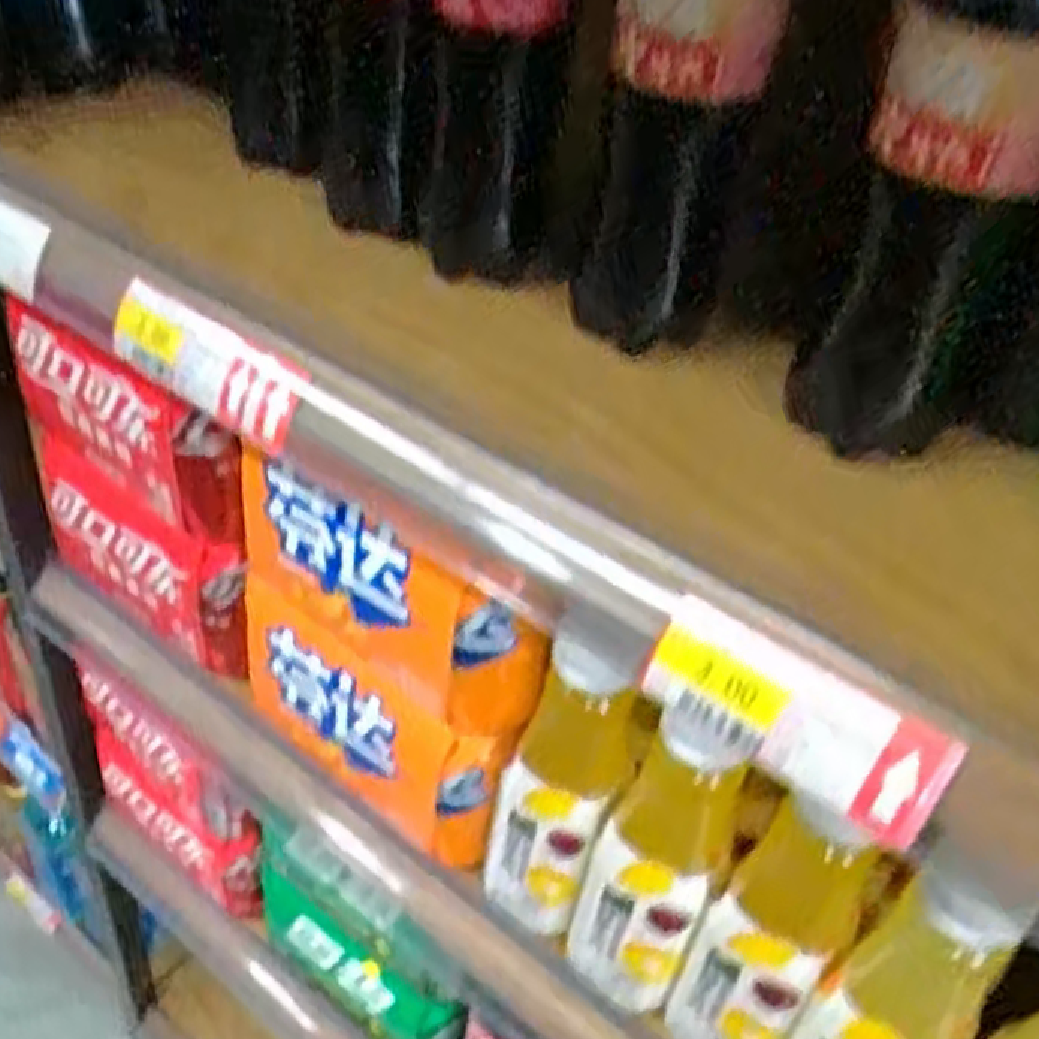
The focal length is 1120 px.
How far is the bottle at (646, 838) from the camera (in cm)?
52.7
